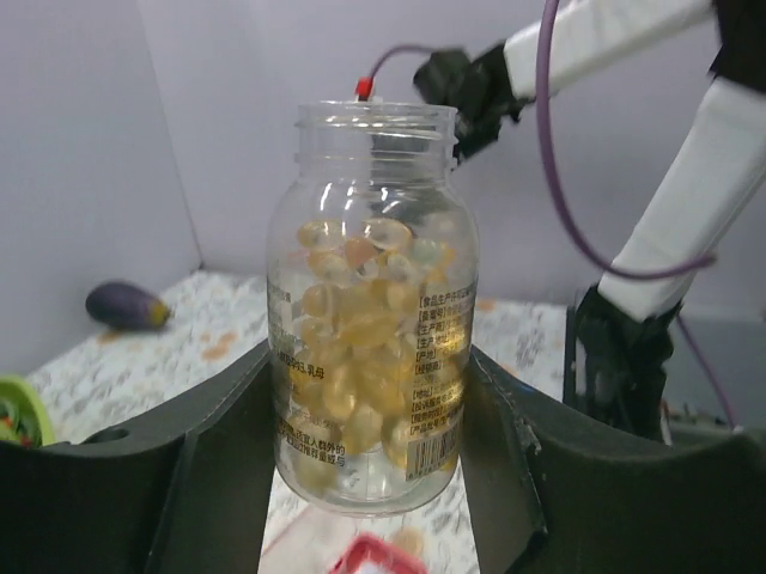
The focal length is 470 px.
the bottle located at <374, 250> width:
47mm.
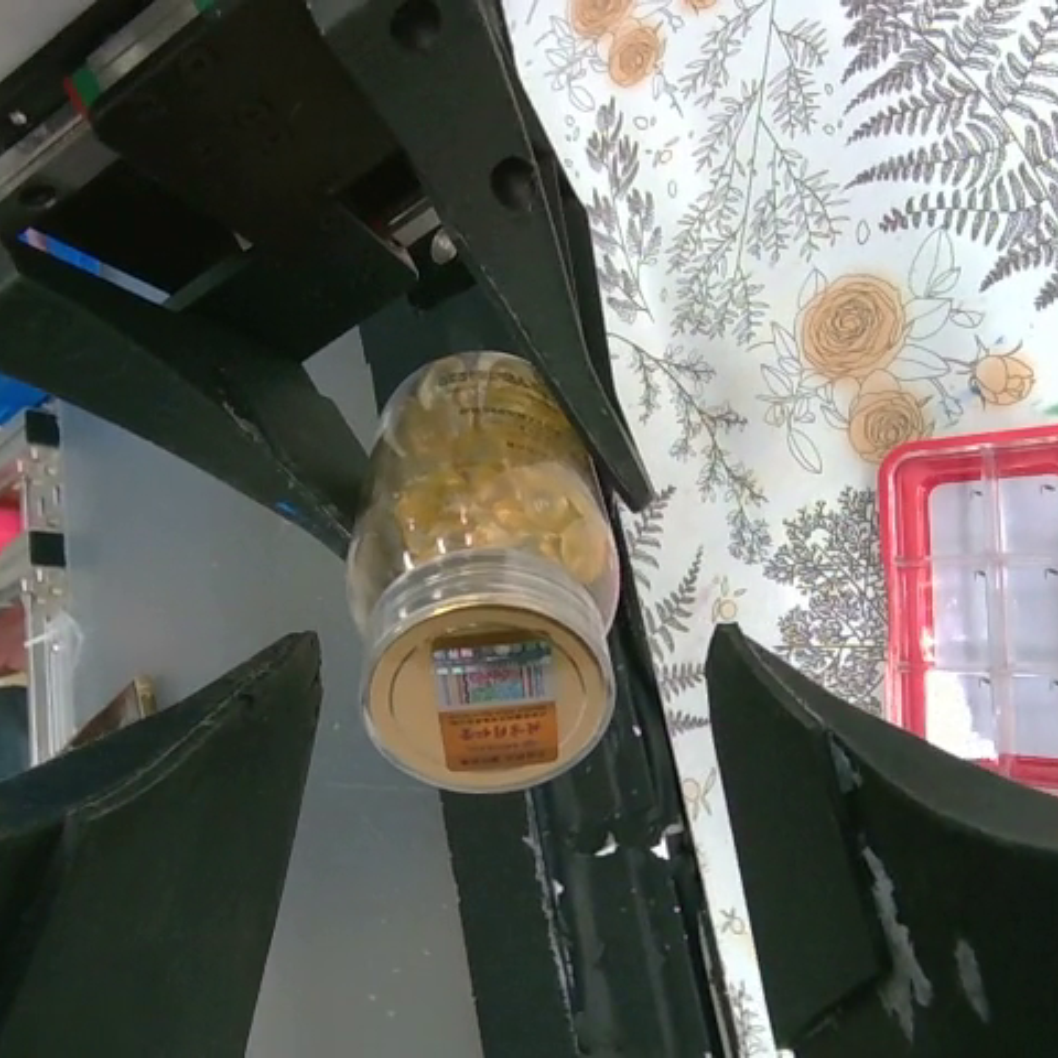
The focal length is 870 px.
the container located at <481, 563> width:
49mm.
